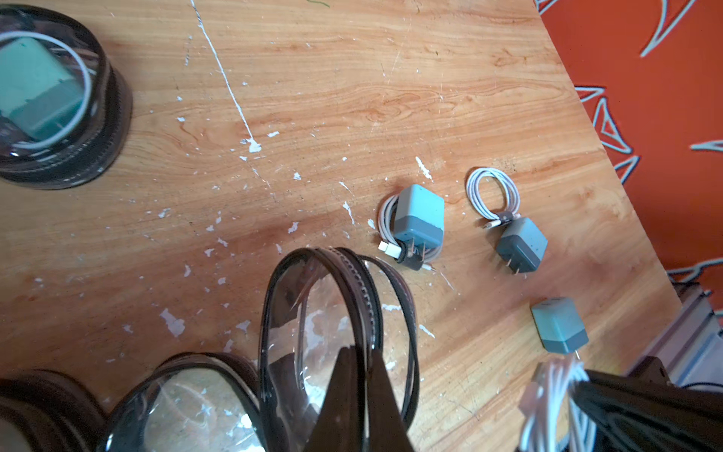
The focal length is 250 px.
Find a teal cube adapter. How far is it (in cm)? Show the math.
Location: (561, 327)
Opposite edges: (539, 333), (580, 318)
Span in pixels = sqrt((580 - 539)^2 + (333 - 318)^2) = 44 px
Physical span ≈ 4.4 cm
Depth = focal length * physical span / span in pixels = 250 * 4.4 / 44 = 25.0 cm
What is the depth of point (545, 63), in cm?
43.1
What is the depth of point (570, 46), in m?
0.505
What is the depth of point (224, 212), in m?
0.201
